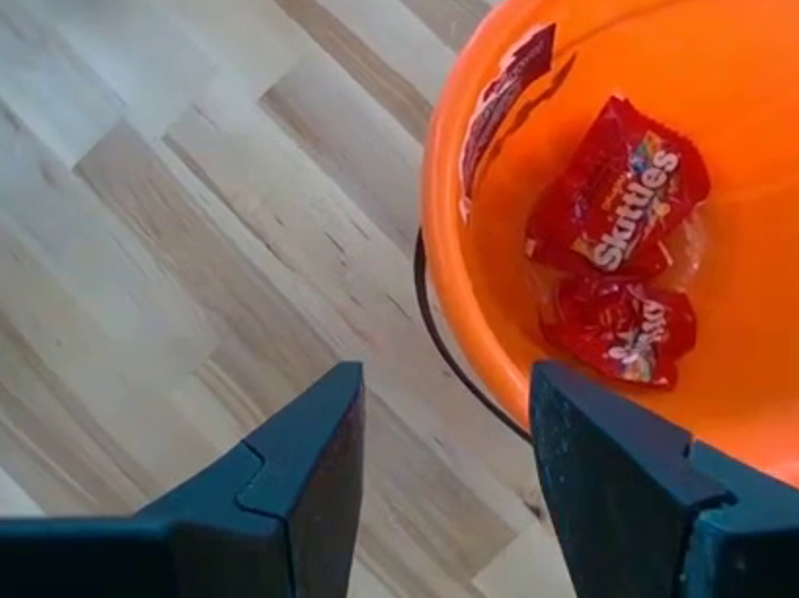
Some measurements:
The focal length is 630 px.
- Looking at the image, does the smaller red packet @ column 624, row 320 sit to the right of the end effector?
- Yes
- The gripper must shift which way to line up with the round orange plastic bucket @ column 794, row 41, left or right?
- Right
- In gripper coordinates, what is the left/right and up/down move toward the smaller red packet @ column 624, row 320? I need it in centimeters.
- Right 8.9 cm; down 5.9 cm
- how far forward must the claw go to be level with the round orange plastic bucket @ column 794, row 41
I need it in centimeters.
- About 12.3 cm
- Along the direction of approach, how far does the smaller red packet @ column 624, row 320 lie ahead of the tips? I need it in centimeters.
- About 15.6 cm
